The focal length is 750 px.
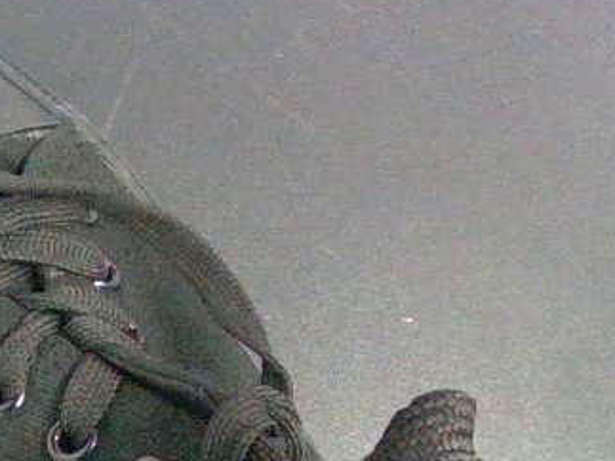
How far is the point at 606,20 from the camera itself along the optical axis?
388mm

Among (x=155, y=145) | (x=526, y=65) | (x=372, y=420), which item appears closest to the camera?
(x=372, y=420)

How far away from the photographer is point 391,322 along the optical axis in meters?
0.234

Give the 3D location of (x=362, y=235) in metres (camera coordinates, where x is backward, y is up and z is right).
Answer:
(-0.249, -0.002, 0.018)

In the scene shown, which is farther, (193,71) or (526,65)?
(526,65)

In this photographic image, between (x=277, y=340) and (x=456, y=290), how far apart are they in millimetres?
70

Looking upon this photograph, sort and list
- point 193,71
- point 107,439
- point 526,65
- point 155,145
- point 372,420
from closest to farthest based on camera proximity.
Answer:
1. point 107,439
2. point 372,420
3. point 155,145
4. point 193,71
5. point 526,65

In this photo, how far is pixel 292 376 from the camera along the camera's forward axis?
21.0 centimetres

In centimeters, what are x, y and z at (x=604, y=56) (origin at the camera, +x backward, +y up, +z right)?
(-36.8, 8.4, 14.4)

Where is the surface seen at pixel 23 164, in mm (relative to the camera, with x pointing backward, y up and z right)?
(-166, 14, -61)

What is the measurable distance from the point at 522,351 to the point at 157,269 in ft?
0.444

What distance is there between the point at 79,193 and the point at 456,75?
0.630 ft

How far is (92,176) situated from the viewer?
0.176 metres

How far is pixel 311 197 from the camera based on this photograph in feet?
0.818

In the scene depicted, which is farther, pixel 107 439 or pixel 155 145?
pixel 155 145

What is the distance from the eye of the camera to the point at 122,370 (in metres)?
0.137

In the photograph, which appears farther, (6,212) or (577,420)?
(577,420)

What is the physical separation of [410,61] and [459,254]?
0.089 meters

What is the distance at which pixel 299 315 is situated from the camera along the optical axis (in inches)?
8.75

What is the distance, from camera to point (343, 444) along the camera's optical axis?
0.670ft

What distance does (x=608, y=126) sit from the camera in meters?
0.338

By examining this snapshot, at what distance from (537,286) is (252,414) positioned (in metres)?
0.173

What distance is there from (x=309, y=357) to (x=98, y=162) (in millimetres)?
81
